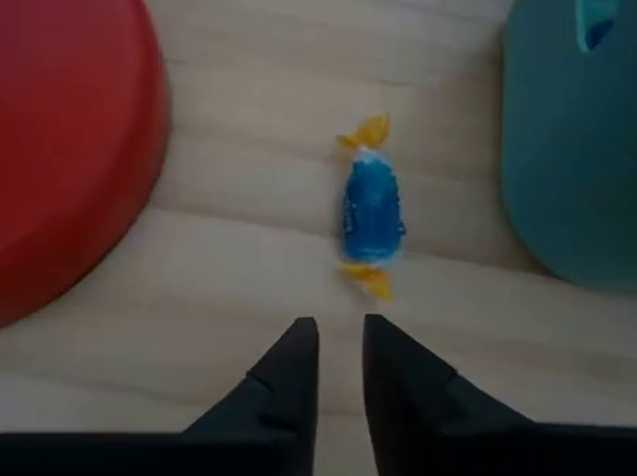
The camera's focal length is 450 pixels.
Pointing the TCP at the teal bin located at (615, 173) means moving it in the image up.
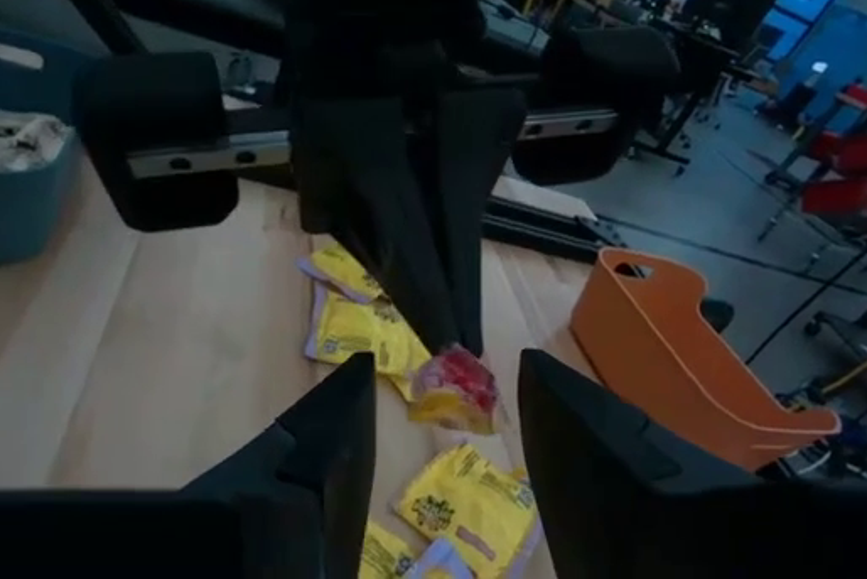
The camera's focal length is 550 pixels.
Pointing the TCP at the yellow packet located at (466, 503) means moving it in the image down.
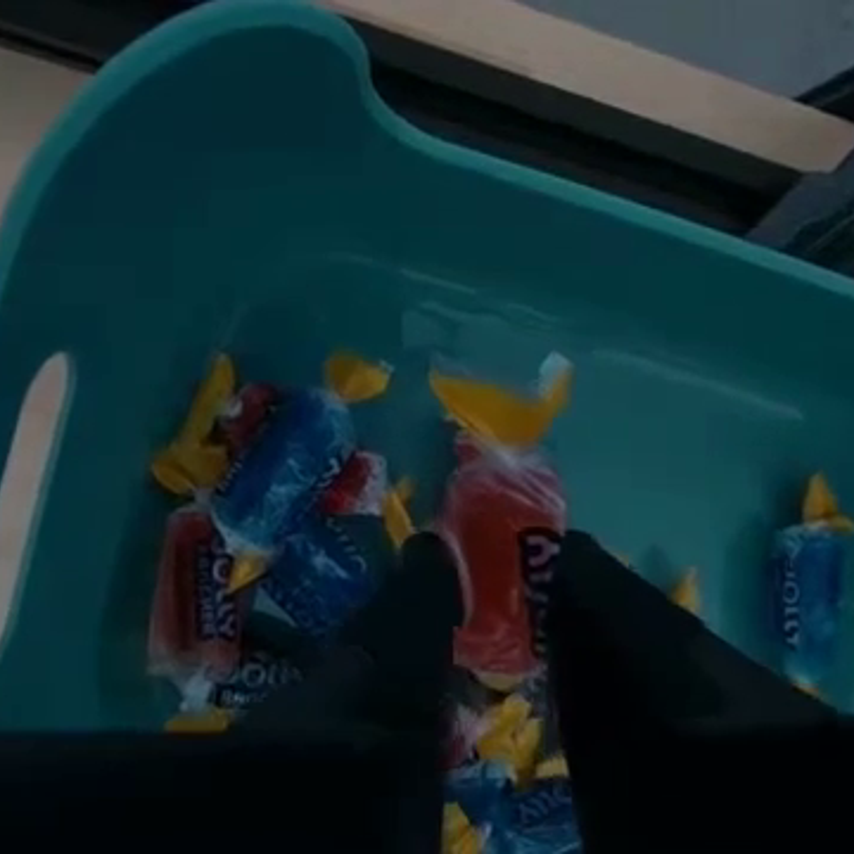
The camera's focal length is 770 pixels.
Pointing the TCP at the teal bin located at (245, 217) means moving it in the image up.
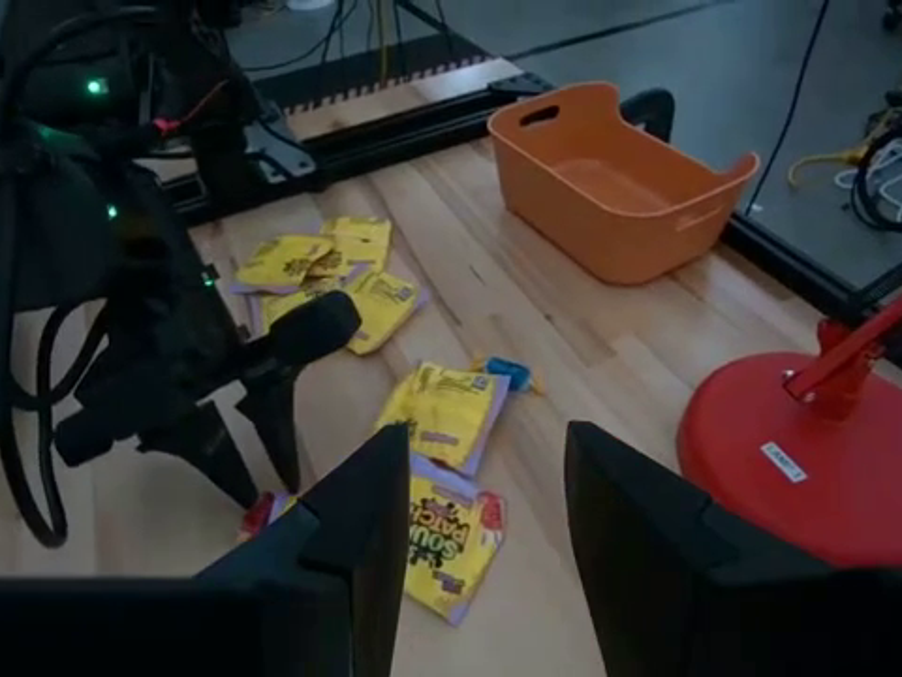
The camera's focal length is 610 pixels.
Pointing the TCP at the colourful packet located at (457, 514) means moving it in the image down.
